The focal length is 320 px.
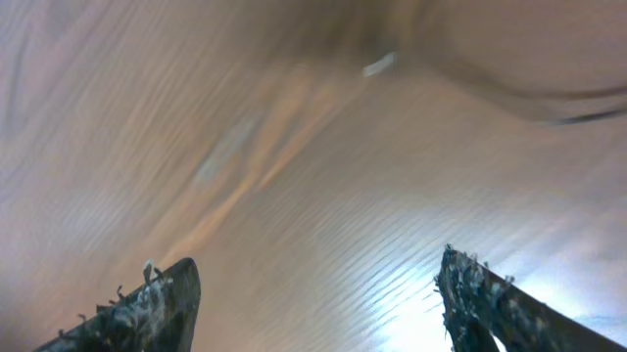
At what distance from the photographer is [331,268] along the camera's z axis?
245 mm

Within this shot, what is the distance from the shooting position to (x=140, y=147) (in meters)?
0.291

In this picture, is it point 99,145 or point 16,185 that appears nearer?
point 99,145

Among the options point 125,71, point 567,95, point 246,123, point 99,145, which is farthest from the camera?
point 99,145

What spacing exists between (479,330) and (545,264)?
0.161 metres

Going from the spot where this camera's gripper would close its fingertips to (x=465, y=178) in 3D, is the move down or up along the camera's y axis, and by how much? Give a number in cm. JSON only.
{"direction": "up", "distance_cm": 3.2}

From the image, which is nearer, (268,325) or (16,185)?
(268,325)

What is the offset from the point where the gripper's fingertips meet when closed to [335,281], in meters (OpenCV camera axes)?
(0.019, 0.048, 0.151)

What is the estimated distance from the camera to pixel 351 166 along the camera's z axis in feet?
0.757

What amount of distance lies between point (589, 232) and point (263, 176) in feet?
0.715

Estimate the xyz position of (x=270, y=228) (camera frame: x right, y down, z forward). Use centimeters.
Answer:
(-3.2, 4.4, 25.8)

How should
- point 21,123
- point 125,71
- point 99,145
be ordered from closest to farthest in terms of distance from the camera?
point 125,71, point 99,145, point 21,123

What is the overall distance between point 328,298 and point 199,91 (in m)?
0.199

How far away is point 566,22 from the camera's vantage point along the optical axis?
179 millimetres

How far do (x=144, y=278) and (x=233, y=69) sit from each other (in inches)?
8.63

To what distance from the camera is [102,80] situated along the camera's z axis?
0.969 feet

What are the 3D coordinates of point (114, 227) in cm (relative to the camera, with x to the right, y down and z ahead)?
(-19.6, 5.3, 31.4)

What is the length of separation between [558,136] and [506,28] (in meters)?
0.072

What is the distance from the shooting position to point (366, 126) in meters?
0.224

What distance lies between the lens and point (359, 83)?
0.222m

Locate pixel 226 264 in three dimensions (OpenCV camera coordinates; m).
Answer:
(-0.073, 0.078, 0.276)

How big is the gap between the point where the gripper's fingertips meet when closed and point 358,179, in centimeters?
14.3

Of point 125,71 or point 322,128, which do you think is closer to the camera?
point 322,128

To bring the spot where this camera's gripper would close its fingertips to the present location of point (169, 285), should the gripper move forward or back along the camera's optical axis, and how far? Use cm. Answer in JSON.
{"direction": "back", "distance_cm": 1.7}

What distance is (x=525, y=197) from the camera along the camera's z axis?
0.197 metres

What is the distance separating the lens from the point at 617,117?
0.582 ft

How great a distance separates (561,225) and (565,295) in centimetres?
4.5
